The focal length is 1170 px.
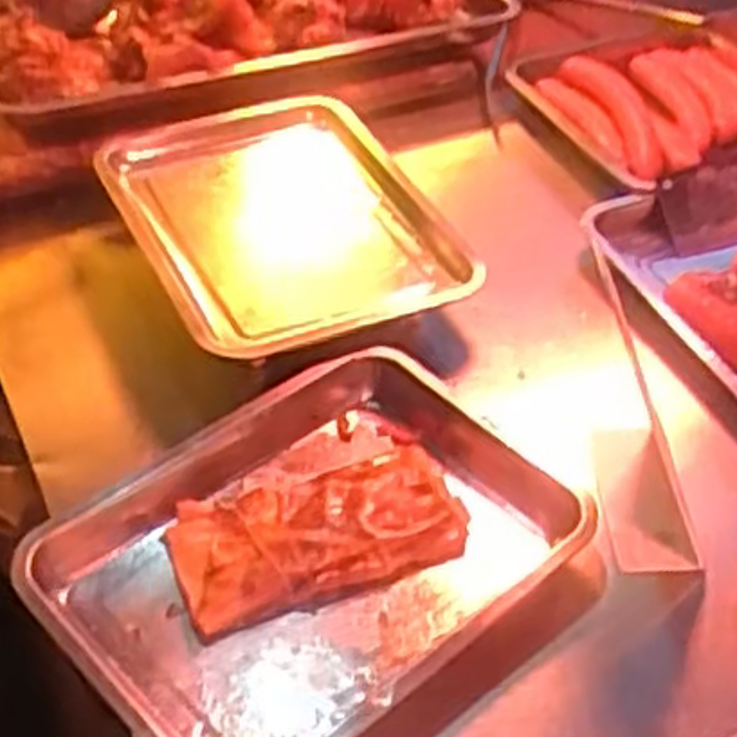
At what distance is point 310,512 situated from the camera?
0.85 metres

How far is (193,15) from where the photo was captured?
129.0 centimetres

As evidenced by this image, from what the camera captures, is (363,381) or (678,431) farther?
(678,431)

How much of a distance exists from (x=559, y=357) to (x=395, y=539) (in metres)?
0.29

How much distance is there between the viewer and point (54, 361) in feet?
3.35

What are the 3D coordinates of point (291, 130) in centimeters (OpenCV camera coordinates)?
(-8.3, -25.5, 126.8)

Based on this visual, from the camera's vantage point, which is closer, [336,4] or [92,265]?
[92,265]

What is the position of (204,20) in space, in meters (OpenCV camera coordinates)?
(-0.176, -0.372, 1.270)

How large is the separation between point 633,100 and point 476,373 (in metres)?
0.55

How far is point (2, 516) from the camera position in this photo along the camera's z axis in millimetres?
1075

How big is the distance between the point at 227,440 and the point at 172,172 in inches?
13.12

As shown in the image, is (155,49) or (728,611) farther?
(155,49)

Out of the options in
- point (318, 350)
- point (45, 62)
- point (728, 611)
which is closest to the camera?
point (728, 611)

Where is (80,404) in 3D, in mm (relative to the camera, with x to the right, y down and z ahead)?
(-249, 31, 1011)

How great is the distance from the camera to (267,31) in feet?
4.51

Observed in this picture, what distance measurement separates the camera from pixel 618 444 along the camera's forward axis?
0.95m

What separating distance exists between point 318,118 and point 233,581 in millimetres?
603

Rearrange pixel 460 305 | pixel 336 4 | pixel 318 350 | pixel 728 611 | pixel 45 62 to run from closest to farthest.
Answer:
pixel 728 611, pixel 318 350, pixel 460 305, pixel 45 62, pixel 336 4

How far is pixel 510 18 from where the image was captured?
1.49 metres

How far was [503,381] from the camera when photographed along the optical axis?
3.352ft

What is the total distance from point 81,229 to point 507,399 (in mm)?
459

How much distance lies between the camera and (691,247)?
3.869 ft

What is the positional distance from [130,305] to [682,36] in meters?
0.83
